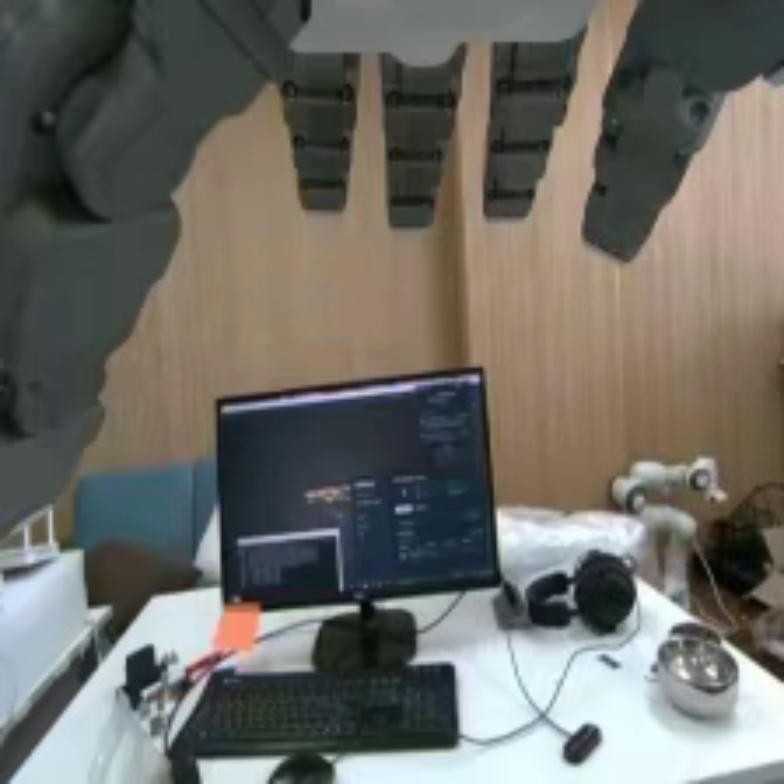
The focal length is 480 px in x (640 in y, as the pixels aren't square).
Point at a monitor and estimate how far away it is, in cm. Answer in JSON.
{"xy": [358, 491], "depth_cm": 94.5}
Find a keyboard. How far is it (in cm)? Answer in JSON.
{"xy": [323, 708], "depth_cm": 77.9}
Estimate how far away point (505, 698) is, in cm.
78.4
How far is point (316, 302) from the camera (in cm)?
263.6
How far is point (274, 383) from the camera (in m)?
2.622
